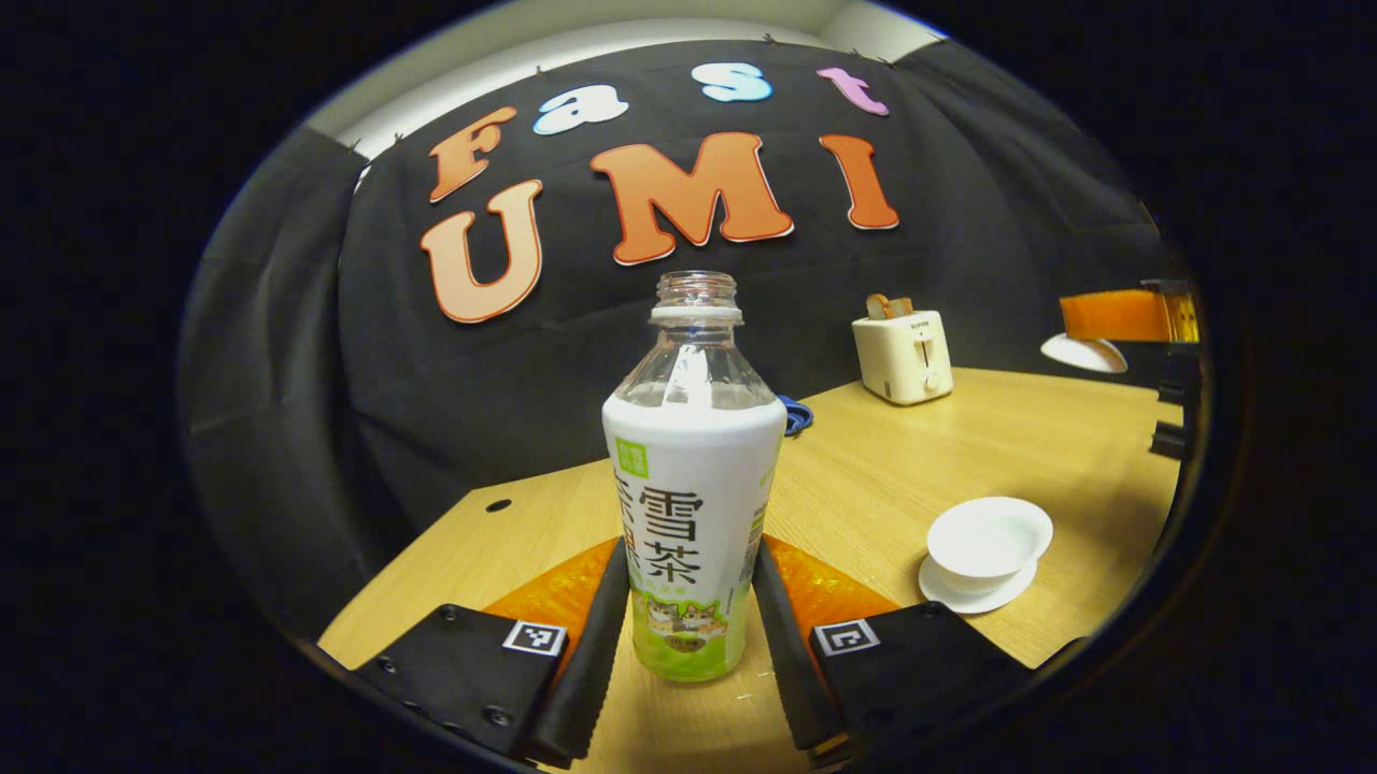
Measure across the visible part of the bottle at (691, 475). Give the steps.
Physical size ≈ 4.8 cm
Opposite edges: (616, 486), (774, 464)
Size in pixels = √((774 - 616)² + (486 - 464)²) = 160 px
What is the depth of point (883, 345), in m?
0.512
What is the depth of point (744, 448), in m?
0.089
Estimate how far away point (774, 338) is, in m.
0.624
